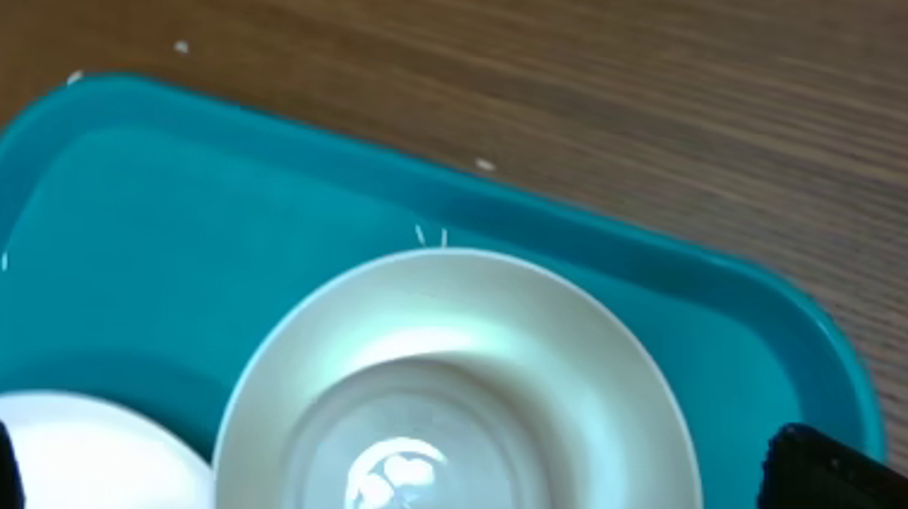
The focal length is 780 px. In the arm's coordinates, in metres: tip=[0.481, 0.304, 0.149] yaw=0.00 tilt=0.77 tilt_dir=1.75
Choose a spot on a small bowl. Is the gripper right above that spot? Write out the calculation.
Small bowl: pixel (455, 457)
Spot straight below the gripper: (441, 458)
Error right in the picture ≈ 0.003 m
Error up in the picture ≈ 0.001 m
Picture right, in the arm's axes = (cos(yaw), sin(yaw)) = (cos(0.00), sin(0.00)) = (1.000, 0.000)
Picture up, in the arm's axes = (-sin(yaw), cos(yaw)) = (0.000, 1.000)
Move = error right × picture right + error up × picture up = 0.003 × (1.000, 0.000) + 0.001 × (0.000, 1.000) = (0.003, 0.001) m
Target = tip + move = (0.481, 0.304) + (0.003, 0.001) = (0.484, 0.305) m
Length of the move = √(0.003² + 0.001²) = 0.003 m
Lined up (within 0.02 m)? 0.003 < 0.02, so yes
